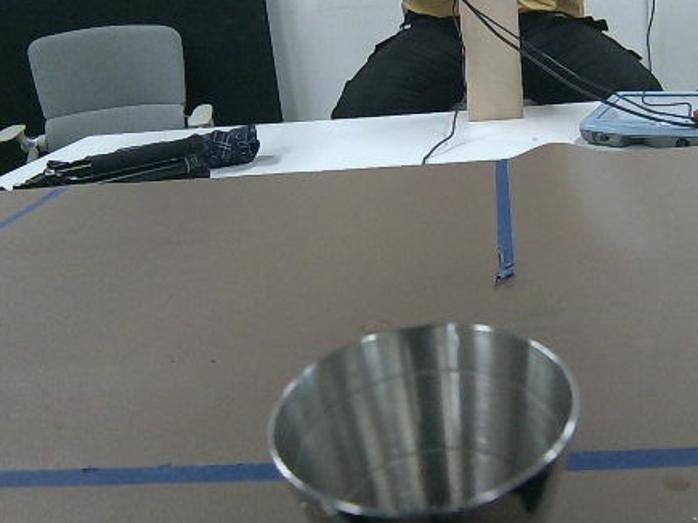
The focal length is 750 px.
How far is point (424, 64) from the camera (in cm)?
150.0
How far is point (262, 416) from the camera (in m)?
0.319
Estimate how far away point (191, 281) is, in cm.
46.0
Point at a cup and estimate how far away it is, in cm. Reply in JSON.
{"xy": [417, 443], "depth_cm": 13.5}
